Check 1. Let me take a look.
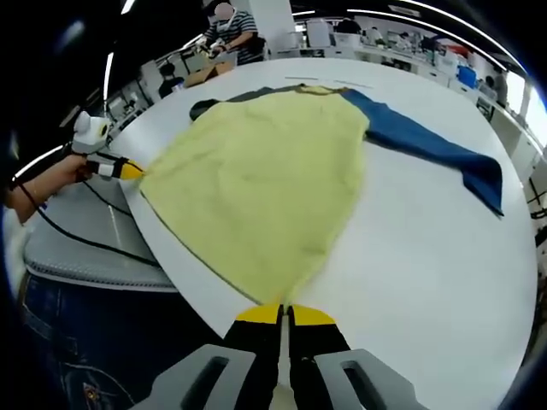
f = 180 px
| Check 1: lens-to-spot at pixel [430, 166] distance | 17.0 centimeters |
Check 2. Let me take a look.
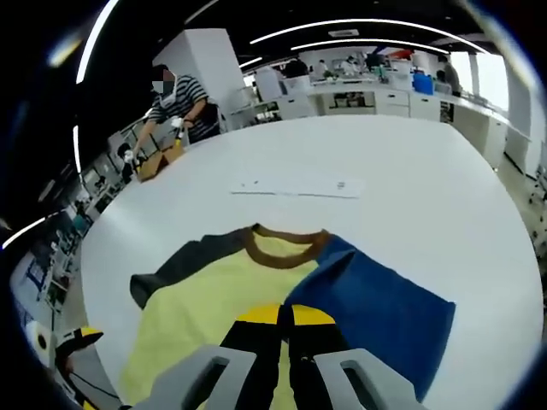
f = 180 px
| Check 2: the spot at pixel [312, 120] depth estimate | 70.2 centimeters |
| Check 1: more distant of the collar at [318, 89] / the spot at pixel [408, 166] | The collar at [318, 89] |
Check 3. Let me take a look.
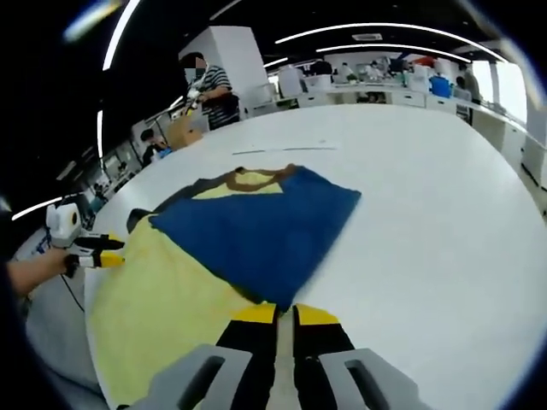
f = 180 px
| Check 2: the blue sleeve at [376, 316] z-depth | 15.9 centimeters |
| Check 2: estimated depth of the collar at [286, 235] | 27.7 centimeters |
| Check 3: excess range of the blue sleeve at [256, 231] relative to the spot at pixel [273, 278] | 4.2 centimeters |
